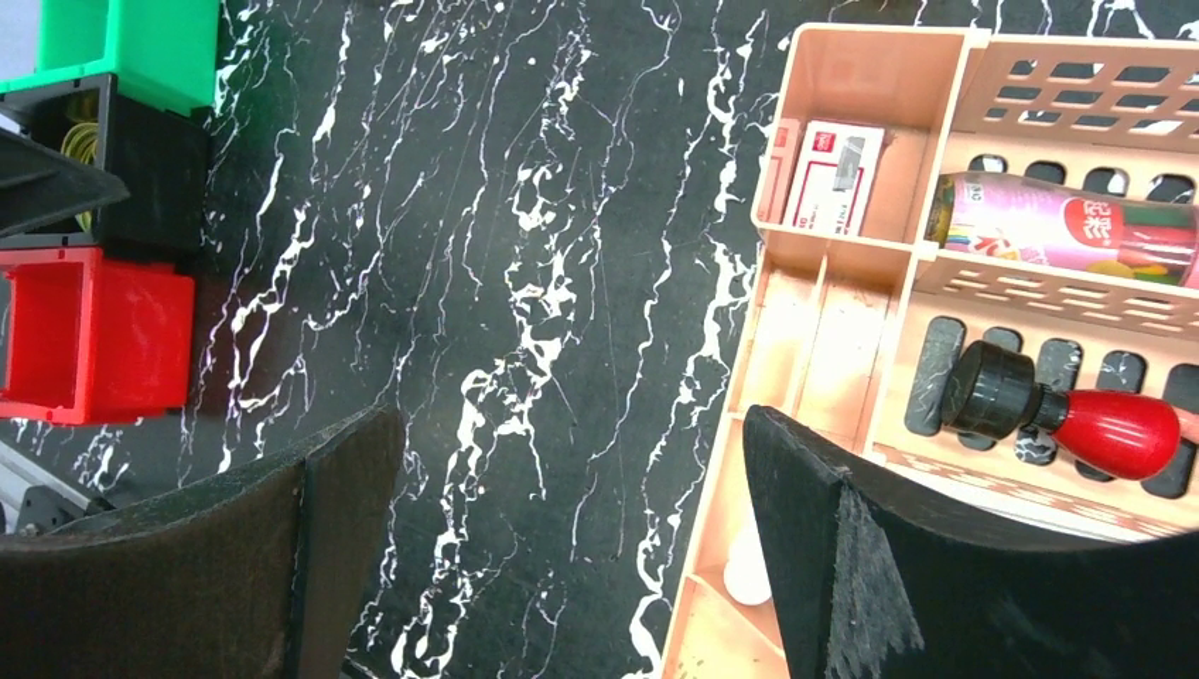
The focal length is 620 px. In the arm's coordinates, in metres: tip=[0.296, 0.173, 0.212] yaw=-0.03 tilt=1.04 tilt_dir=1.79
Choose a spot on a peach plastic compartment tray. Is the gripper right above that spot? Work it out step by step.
Peach plastic compartment tray: at (856, 293)
Going straight down, the gripper lands at: (721, 416)
Error right in the picture ≈ 0.070 m
Error up in the picture ≈ 0.060 m
Picture right, in the arm's axes = (cos(yaw), sin(yaw)) = (cos(-0.03), sin(-0.03)) = (1.000, -0.030)
Picture up, in the arm's axes = (-sin(yaw), cos(yaw)) = (0.030, 1.000)
Move = error right * picture right + error up * picture up = 0.070 * (1.000, -0.030) + 0.060 * (0.030, 1.000) = (0.072, 0.058) m
Target = tip + move = (0.296, 0.173) + (0.072, 0.058) = (0.368, 0.231) m
Length of the move = sqrt(0.072^2 + 0.058^2) = 0.092 m
Lined up (within 0.02 m)? 0.092 >= 0.02, so no
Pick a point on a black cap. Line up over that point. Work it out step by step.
Black cap: at (993, 399)
Going straight down, the gripper lands at: (721, 416)
Error right in the picture ≈ 0.120 m
Error up in the picture ≈ 0.007 m
Picture right, in the arm's axes = (cos(yaw), sin(yaw)) = (cos(-0.03), sin(-0.03)) = (1.000, -0.030)
Picture up, in the arm's axes = (-sin(yaw), cos(yaw)) = (0.030, 1.000)
Move = error right * picture right + error up * picture up = 0.120 * (1.000, -0.030) + 0.007 * (0.030, 1.000) = (0.120, 0.003) m
Target = tip + move = (0.296, 0.173) + (0.120, 0.003) = (0.416, 0.176) m
Length of the move = sqrt(0.120^2 + 0.003^2) = 0.120 m
Lined up before moving (within 0.02 m)? 0.120 >= 0.02, so no
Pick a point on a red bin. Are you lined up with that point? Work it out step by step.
Red bin: at (98, 310)
Going straight down, the gripper lands at: (721, 416)
Error right in the picture ≈ -0.404 m
Error up in the picture ≈ 0.073 m
Picture right, in the arm's axes = (cos(yaw), sin(yaw)) = (cos(-0.03), sin(-0.03)) = (1.000, -0.030)
Picture up, in the arm's axes = (-sin(yaw), cos(yaw)) = (0.030, 1.000)
Move = error right * picture right + error up * picture up = -0.404 * (1.000, -0.030) + 0.073 * (0.030, 1.000) = (-0.402, 0.085) m
Target = tip + move = (0.296, 0.173) + (-0.402, 0.085) = (-0.106, 0.258) m
Length of the move = sqrt((-0.402)^2 + 0.085^2) = 0.411 m
Lined up (within 0.02 m)? 0.411 >= 0.02, so no
